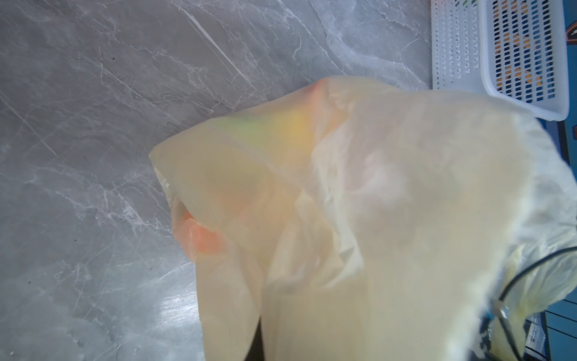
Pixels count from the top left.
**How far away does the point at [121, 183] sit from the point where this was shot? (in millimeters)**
Roughly 235mm.

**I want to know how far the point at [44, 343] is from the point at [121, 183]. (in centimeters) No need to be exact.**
About 17cm.

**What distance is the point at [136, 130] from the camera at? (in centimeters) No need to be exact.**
It's 24cm away.

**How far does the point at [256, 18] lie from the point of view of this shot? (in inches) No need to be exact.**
I'd estimate 12in.

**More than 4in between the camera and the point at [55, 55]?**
yep

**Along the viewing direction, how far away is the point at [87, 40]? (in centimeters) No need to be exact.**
Looks like 23cm.

